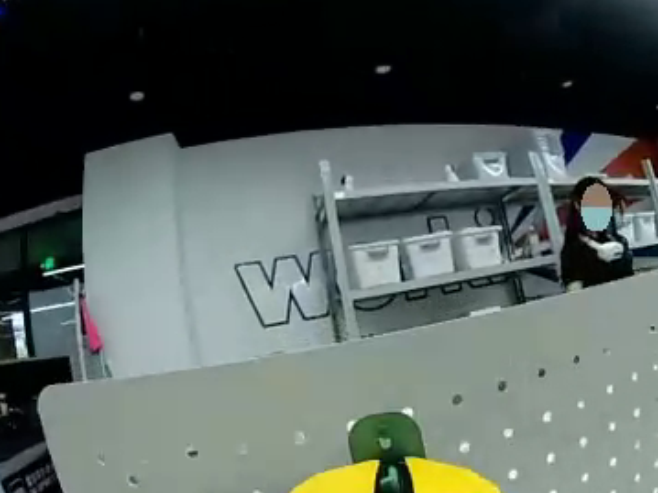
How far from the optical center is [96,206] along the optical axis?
245.3 cm

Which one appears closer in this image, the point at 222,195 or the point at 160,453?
the point at 160,453

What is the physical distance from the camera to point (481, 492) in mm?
72

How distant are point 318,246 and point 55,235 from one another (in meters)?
2.46

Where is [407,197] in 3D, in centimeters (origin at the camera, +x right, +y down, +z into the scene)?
(50.3, -32.3, 246.5)

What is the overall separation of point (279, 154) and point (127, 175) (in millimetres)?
1173

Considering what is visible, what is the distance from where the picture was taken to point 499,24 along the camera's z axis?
2094 mm

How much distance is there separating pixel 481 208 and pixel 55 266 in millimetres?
3752

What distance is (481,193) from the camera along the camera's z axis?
2.59 metres

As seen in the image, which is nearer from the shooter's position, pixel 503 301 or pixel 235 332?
pixel 235 332

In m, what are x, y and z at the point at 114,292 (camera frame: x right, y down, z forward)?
(-1.455, 0.272, 2.319)

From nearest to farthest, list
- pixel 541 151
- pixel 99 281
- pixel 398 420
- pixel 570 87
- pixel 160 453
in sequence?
pixel 398 420 < pixel 160 453 < pixel 99 281 < pixel 541 151 < pixel 570 87

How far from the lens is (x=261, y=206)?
280.8 cm

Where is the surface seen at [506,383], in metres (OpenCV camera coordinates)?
(0.088, 0.069, 0.171)

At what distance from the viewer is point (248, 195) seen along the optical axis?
2.82 meters

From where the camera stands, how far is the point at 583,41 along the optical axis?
2.17 meters

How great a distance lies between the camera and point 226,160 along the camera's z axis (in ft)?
9.40

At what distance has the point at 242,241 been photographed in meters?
2.73

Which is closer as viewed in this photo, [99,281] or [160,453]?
[160,453]

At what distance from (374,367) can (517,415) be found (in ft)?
0.27

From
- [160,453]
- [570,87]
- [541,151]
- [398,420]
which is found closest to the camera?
[398,420]

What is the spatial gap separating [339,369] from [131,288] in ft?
8.40

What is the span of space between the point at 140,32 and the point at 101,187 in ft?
3.94
